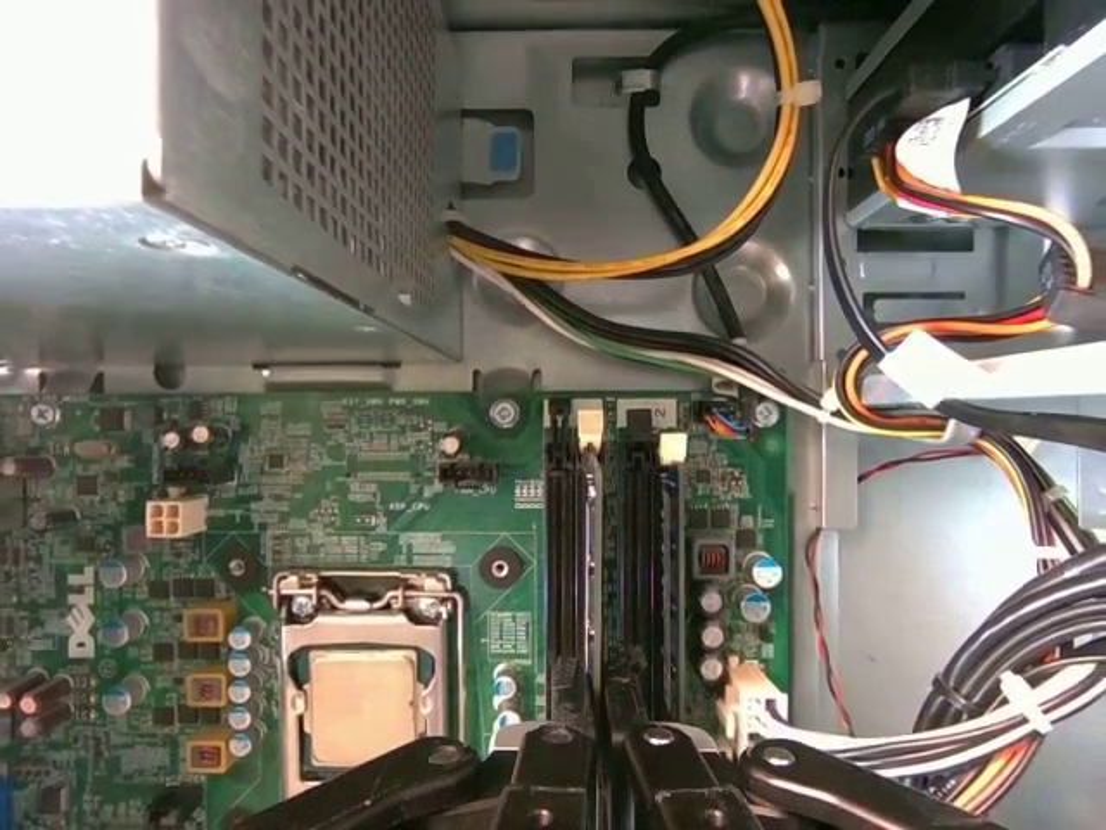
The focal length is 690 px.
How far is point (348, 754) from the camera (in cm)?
18.7
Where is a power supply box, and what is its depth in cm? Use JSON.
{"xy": [294, 154], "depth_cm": 7.9}
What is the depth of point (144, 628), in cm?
19.4
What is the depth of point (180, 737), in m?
0.195
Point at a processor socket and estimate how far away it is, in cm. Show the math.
Pixel: (367, 692)
Opposite edges: (281, 684), (464, 674)
Apparent size = √((464 - 281)² + (684 - 674)²) = 183 px
True size ≈ 5.0 cm
Depth = focal length · true size / apparent size = 690 · 5.0 / 183 = 18.9 cm
